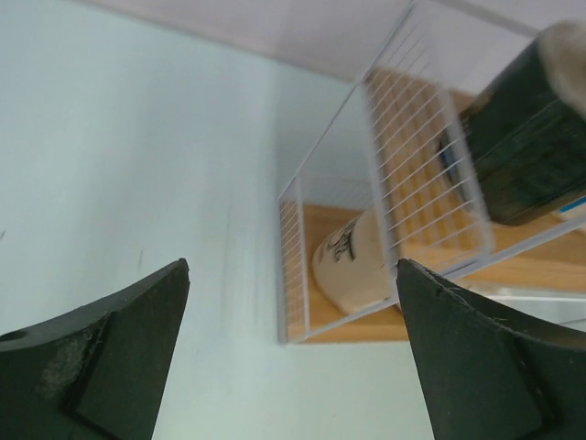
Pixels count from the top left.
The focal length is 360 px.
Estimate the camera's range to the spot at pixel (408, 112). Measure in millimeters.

287 millimeters

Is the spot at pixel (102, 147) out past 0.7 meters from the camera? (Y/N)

N

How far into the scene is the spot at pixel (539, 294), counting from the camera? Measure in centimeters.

27.6 centimeters

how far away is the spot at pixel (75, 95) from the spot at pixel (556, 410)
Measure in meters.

0.565 meters

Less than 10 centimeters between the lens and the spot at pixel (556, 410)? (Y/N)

Y

